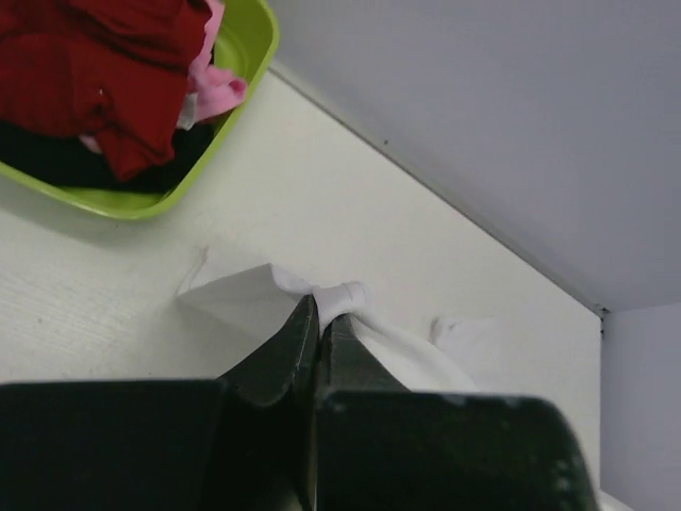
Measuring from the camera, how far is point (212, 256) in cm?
48.6

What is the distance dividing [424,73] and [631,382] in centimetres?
76.6

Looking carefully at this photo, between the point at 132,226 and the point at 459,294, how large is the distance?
1.623 ft

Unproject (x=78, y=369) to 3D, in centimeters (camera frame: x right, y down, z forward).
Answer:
(-24.4, 10.3, 38.9)

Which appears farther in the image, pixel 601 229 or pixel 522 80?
pixel 601 229

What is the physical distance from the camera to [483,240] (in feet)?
2.506

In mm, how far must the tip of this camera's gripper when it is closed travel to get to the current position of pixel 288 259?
393

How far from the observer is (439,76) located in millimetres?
570

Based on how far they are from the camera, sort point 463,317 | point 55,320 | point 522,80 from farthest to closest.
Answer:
point 463,317
point 522,80
point 55,320

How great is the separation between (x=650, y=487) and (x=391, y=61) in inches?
34.07

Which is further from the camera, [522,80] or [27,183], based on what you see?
[522,80]

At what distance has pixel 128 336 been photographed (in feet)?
1.372

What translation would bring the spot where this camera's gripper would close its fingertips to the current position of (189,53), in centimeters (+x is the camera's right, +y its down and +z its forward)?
(-13.2, -20.8, 23.5)

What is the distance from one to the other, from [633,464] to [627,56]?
73.6 centimetres

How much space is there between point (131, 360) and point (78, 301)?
76 mm

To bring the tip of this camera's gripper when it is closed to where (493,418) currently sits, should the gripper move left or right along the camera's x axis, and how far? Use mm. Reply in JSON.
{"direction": "right", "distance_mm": 17}

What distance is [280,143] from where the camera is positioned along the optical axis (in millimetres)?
578

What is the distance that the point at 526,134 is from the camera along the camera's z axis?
60.8cm

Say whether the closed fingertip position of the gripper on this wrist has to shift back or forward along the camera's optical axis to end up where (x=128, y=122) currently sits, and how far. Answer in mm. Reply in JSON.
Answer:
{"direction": "forward", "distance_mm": 227}

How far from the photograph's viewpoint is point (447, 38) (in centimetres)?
52.1

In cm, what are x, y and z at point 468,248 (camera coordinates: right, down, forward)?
(22.9, -2.1, 73.5)

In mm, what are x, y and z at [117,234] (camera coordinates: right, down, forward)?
(-232, -27, 437)

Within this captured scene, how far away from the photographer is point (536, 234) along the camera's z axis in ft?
2.611

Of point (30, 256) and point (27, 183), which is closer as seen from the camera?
point (27, 183)

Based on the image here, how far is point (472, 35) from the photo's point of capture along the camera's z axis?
0.507 metres

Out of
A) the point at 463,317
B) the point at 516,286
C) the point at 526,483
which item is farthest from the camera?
the point at 516,286

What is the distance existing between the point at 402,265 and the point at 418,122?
0.223m
